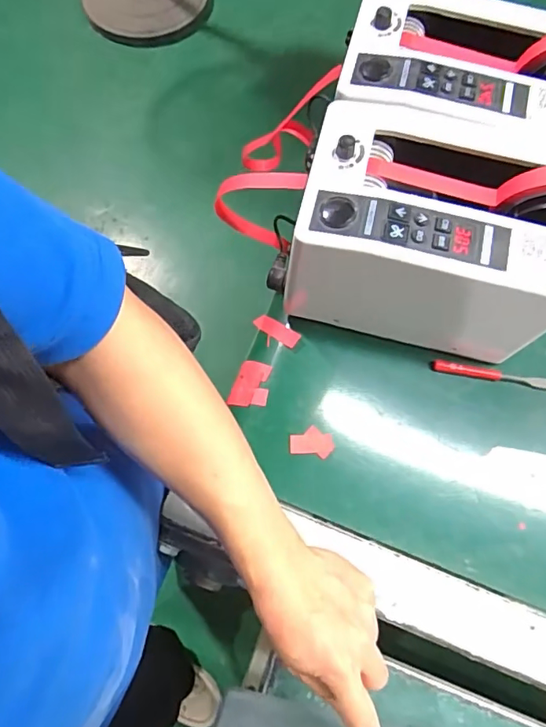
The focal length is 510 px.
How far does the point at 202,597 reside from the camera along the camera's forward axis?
1.109 metres

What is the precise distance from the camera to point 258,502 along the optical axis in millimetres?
314

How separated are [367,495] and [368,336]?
142 millimetres

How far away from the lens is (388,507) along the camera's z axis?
433mm

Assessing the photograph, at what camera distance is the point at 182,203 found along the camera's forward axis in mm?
1398

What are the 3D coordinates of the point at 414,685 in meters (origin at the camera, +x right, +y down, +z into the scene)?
(0.109, 0.246, 0.404)

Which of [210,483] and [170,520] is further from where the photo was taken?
[170,520]

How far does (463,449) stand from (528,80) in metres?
0.312

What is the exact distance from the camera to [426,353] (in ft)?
1.533

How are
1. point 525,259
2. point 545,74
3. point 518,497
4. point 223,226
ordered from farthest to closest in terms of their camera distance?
1. point 223,226
2. point 518,497
3. point 545,74
4. point 525,259

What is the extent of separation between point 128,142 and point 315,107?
44.31 inches

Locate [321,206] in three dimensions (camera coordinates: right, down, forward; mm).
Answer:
(35, -114, 357)

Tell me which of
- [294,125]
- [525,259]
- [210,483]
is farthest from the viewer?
[294,125]

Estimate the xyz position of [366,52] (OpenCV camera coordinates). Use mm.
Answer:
(77, -257, 400)

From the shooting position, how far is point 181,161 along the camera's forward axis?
1.384 m

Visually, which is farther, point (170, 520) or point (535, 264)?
point (170, 520)

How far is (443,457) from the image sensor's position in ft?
1.483

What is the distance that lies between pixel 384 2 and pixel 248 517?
413mm

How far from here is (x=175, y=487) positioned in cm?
30.7

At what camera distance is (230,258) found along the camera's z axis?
1338mm

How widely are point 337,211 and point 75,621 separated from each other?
293mm

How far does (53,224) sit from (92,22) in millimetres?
1734

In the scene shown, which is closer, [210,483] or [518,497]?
[210,483]
